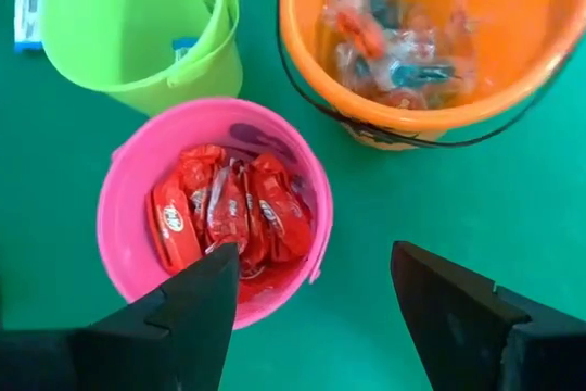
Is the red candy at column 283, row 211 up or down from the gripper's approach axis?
down

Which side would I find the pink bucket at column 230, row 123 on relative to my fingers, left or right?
left

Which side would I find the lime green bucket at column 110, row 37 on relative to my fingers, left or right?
left

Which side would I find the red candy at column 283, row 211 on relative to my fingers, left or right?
left

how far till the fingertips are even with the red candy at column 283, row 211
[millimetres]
142 mm

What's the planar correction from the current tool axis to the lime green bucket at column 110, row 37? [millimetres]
left by 179 mm; up by 80 mm

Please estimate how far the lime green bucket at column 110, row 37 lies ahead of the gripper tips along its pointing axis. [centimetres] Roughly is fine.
26 cm

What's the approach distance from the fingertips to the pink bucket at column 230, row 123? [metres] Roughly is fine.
0.16 m

